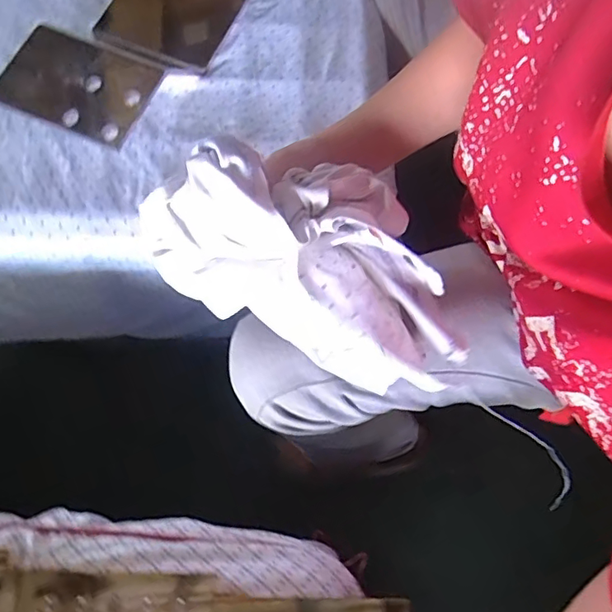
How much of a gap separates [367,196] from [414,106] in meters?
0.100

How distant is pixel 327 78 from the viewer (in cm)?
60.7

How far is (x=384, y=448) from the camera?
2.371ft

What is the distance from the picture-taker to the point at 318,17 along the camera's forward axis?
2.106ft

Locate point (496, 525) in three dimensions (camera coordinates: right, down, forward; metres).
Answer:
(0.287, 0.331, 0.780)

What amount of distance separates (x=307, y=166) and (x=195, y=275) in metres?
0.116

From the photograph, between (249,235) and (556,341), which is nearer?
(556,341)

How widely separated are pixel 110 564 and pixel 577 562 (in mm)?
638

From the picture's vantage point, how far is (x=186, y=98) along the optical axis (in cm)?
59.8

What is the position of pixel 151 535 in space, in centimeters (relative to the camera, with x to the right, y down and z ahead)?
(-13.2, 19.6, 44.2)

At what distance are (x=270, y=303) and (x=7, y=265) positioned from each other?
337 mm

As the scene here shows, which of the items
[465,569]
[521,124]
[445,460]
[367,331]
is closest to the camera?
[521,124]

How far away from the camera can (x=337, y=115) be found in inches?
23.36

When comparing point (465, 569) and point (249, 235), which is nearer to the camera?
point (249, 235)

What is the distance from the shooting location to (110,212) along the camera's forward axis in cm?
52.7

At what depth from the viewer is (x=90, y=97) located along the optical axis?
0.522 metres

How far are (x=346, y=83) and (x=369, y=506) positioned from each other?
2.041 feet

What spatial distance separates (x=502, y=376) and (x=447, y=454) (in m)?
0.403

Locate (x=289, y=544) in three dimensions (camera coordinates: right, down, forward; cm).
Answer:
(-1.4, 20.5, 44.5)

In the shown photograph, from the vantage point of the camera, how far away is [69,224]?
52.7cm

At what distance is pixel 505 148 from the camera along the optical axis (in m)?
0.287

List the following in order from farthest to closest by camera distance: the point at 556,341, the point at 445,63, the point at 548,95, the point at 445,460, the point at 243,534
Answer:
1. the point at 445,460
2. the point at 243,534
3. the point at 445,63
4. the point at 556,341
5. the point at 548,95

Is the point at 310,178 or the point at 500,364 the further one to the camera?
the point at 500,364
